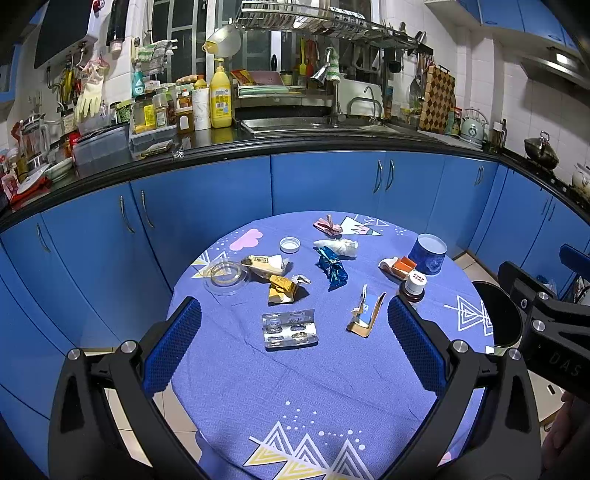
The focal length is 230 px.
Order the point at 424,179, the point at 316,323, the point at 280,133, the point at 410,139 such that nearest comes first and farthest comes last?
the point at 316,323 → the point at 280,133 → the point at 410,139 → the point at 424,179

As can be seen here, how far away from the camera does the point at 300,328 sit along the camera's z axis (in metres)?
0.31

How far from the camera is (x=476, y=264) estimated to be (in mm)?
1281

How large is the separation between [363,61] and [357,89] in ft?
0.65

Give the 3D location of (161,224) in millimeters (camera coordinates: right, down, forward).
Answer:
(-362, -36, 546)

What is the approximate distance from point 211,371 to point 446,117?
1.75 m

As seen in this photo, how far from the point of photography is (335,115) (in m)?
0.94

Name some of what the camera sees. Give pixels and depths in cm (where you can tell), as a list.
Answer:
- clear plastic lid (226, 274)
- small white cap (290, 244): 46.5 cm
- dark bin (498, 318)
- pink scrap (327, 225): 52.2 cm
- crumpled blue foil wrapper (333, 268): 38.9 cm
- beige packet (264, 263): 39.0 cm

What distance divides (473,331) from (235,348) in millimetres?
391

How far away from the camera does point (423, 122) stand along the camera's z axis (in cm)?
107.6

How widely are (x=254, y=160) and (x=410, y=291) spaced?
0.46 meters

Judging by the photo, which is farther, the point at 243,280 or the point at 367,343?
the point at 243,280

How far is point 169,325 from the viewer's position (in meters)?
0.08

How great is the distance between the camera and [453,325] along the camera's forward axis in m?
0.30

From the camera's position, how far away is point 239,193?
1.905 feet

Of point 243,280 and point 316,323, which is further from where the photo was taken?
point 243,280

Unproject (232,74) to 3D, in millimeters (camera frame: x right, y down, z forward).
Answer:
(-257, -681, 749)

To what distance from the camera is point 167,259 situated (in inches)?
24.00
